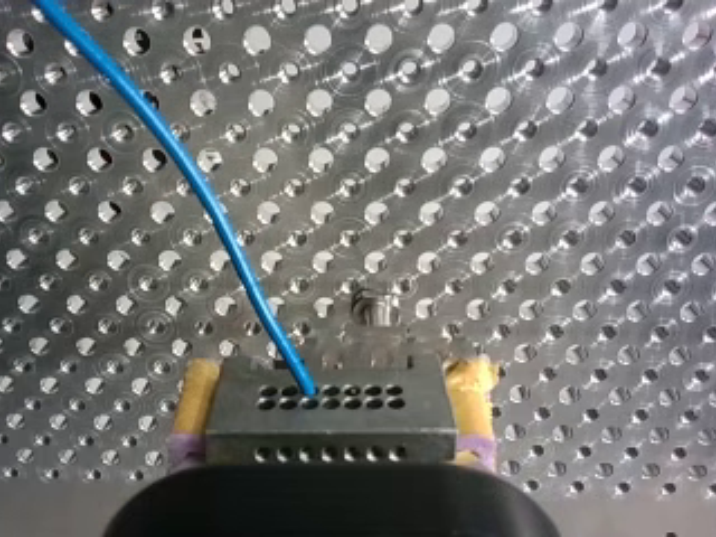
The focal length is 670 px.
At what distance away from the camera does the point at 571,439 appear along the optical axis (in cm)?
32.1

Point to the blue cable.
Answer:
(182, 168)

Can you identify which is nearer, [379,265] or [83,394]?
[379,265]

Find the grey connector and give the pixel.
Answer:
(330, 421)

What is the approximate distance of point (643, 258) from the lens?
0.919 ft

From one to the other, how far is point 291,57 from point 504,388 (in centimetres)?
17.2

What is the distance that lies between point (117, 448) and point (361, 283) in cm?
15.1

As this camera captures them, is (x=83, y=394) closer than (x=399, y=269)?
No

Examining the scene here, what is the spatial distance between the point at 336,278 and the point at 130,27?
12.4 cm

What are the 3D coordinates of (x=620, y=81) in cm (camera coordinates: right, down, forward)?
(9.4, -6.7, 25.0)

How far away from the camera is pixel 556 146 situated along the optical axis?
0.854 feet

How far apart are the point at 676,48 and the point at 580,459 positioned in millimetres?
187

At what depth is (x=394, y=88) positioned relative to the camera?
0.251m

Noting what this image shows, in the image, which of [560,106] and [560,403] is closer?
[560,106]

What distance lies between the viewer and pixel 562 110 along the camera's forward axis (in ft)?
0.835

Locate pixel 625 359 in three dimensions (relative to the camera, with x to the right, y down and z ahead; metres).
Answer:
(0.117, 0.040, 0.301)

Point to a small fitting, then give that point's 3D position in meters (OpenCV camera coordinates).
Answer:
(374,307), at (0.007, 0.016, 0.279)

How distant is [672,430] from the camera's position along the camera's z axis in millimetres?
318

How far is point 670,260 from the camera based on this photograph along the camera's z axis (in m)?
0.281

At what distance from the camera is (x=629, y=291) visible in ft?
0.941
